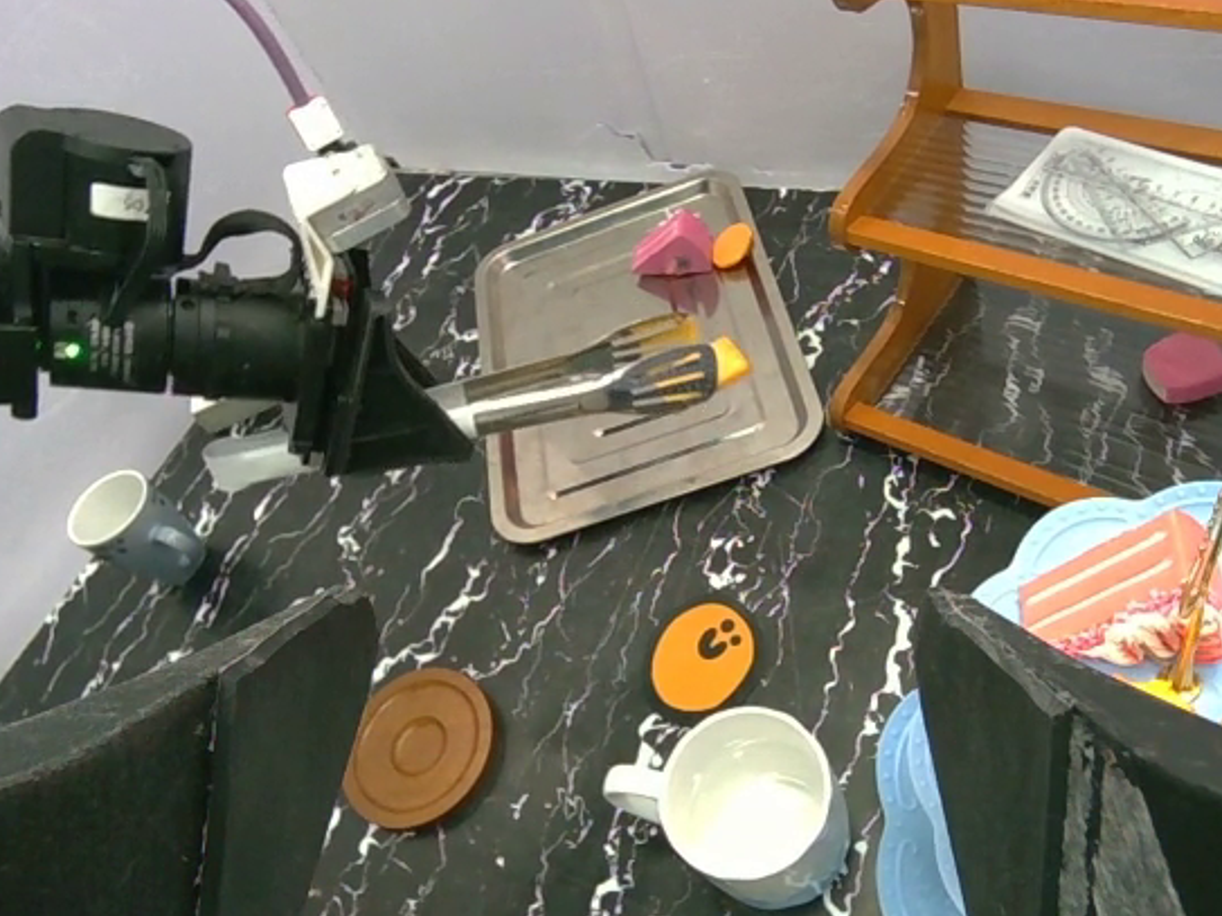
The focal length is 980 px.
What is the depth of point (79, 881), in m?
0.077
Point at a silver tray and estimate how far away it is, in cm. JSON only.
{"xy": [577, 471], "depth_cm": 75.2}
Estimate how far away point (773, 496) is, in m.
0.689
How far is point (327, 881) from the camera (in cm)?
62.2
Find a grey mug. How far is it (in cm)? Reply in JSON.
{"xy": [127, 527], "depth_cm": 73.4}
